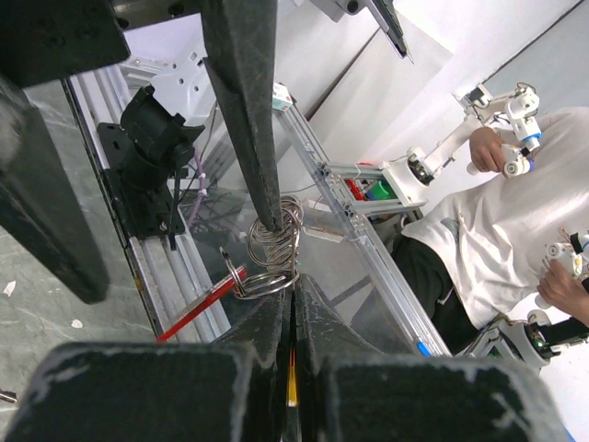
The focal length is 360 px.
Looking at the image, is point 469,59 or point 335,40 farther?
point 469,59

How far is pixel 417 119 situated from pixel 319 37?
1151 mm

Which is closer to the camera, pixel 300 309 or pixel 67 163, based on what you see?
pixel 300 309

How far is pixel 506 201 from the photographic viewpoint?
37.93 inches

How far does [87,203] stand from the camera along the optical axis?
0.45 metres

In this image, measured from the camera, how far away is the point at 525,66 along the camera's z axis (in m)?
2.01

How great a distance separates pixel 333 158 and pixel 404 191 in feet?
2.99

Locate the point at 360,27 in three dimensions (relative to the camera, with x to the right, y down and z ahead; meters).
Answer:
(0.215, -0.635, 1.161)

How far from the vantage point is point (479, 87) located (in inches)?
85.30

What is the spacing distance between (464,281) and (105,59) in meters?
1.02

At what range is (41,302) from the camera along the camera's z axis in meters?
0.36

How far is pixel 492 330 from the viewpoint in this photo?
0.93 metres

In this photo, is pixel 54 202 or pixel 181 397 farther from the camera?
pixel 54 202

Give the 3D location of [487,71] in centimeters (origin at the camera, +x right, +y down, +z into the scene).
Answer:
(110.5, -86.8, 204.3)

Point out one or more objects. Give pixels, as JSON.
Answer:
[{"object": "keyring", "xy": [274, 247]}]

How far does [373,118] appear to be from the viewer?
5.730 ft

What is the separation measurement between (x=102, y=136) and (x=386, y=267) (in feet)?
2.03

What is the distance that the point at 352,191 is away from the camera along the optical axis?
3.095 ft
